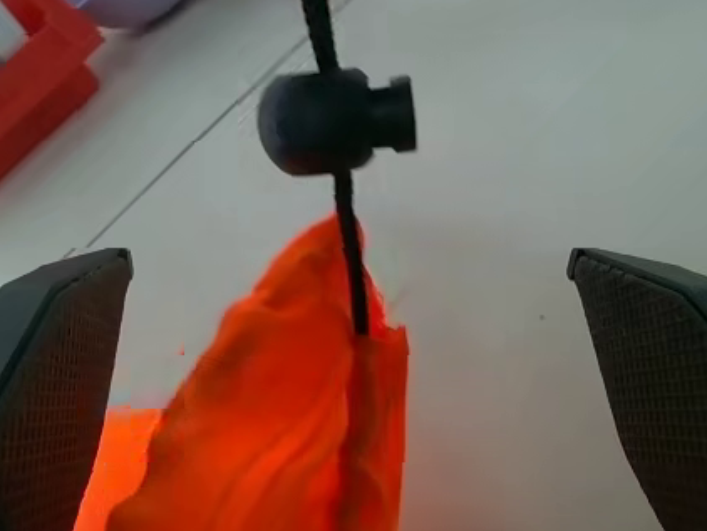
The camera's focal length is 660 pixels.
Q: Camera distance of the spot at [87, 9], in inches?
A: Roughly 13.6 inches.
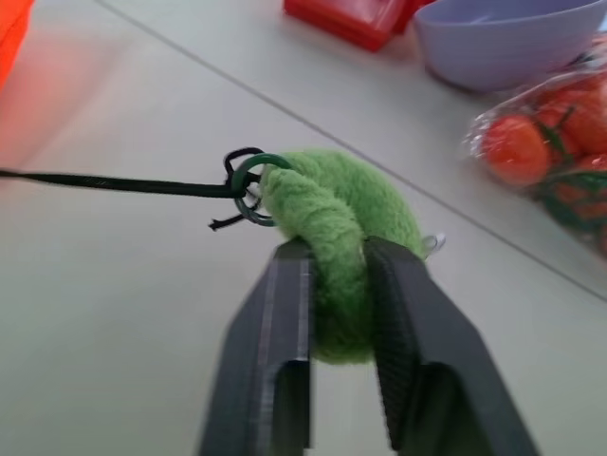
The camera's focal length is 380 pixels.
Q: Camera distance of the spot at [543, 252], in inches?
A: Roughly 8.8 inches.
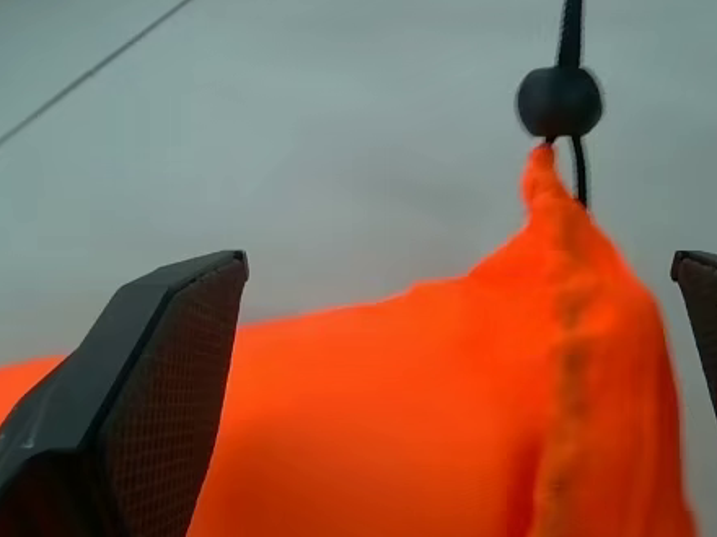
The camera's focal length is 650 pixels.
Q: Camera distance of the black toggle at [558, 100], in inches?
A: Roughly 4.7 inches.
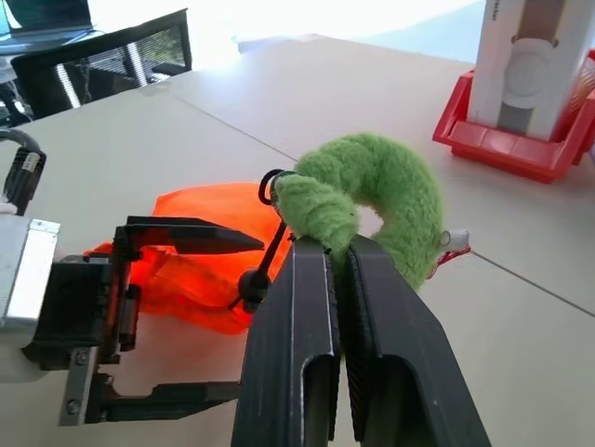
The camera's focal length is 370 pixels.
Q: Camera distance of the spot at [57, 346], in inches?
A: Roughly 6.1 inches.
